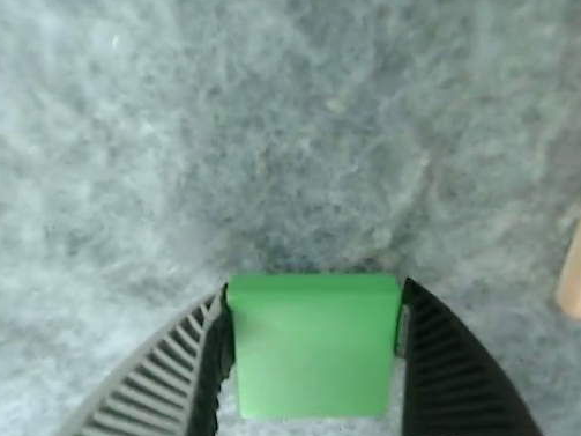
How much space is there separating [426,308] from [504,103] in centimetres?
4.3

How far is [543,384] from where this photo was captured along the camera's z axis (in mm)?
144

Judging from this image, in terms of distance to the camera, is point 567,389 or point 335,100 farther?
point 567,389

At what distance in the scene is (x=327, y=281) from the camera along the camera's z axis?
4.34 inches

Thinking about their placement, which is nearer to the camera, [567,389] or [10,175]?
[10,175]

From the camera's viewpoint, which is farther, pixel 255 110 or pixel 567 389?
pixel 567 389

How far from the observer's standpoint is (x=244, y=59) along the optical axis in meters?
0.094

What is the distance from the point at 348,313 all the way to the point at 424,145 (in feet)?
0.123

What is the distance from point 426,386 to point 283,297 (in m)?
0.033

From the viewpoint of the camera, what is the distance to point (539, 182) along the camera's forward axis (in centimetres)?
10.6

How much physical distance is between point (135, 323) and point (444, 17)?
98mm

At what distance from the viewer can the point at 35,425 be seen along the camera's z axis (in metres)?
0.155

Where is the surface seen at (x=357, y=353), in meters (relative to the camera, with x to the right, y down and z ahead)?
(0.015, 0.030, 0.115)

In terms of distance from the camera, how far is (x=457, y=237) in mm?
114

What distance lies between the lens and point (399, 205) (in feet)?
0.361

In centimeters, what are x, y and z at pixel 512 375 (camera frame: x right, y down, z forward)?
(6.0, 4.3, 14.1)

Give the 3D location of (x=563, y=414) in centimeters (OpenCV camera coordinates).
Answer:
(8.0, 5.8, 15.2)

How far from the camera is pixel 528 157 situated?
0.338 ft

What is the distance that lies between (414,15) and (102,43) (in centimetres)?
5.4

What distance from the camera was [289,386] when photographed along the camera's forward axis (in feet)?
0.395

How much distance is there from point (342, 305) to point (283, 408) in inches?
1.33
